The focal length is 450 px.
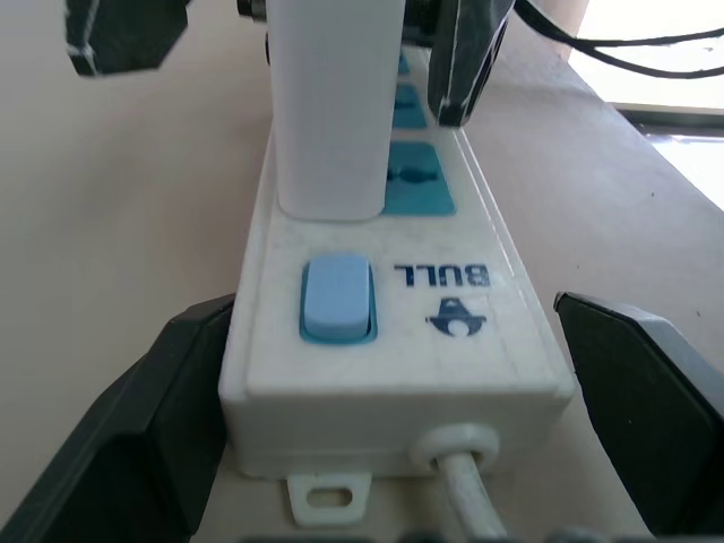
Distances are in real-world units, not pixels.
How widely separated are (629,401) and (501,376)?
0.024 meters

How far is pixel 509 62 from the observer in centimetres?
25.9

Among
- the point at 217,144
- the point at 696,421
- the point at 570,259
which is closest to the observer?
the point at 696,421

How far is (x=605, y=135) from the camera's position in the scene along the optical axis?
0.207 metres

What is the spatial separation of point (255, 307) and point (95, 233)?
82 mm

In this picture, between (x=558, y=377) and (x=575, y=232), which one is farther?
(x=575, y=232)

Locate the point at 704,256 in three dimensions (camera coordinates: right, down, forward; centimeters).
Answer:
(11.7, -0.6, 15.1)

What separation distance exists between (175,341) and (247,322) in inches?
0.46

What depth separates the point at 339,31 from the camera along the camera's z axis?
70 mm

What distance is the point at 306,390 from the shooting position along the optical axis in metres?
0.067

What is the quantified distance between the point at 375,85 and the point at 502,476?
3.21 inches

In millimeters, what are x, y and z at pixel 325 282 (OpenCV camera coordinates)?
(-6, 2, 77)

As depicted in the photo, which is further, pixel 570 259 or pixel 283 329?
pixel 570 259

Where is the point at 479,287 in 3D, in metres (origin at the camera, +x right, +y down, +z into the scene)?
(0.022, 0.003, 0.085)

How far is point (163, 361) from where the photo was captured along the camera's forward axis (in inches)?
2.71

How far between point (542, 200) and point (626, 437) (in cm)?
10.5

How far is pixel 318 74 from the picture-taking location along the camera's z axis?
74mm

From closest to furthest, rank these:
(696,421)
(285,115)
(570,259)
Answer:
1. (696,421)
2. (285,115)
3. (570,259)

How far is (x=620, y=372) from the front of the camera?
7.7cm

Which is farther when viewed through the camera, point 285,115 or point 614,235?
point 614,235

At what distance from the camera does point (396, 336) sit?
74 millimetres

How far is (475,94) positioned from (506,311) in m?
0.040

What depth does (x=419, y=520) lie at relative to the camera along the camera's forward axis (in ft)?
0.283
